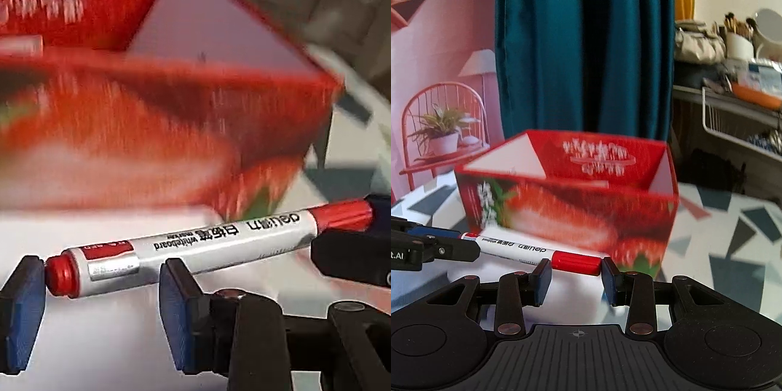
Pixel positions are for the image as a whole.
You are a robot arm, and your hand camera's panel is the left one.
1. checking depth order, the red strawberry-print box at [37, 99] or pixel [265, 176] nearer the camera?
The red strawberry-print box at [37, 99].
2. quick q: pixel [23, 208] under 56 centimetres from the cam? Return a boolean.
True
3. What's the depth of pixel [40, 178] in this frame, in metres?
Roughly 0.251 metres.
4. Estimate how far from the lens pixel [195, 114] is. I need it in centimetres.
Roughly 27.0 centimetres.
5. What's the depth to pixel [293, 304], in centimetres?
Roughly 34.8 centimetres.
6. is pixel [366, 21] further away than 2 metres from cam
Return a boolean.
False
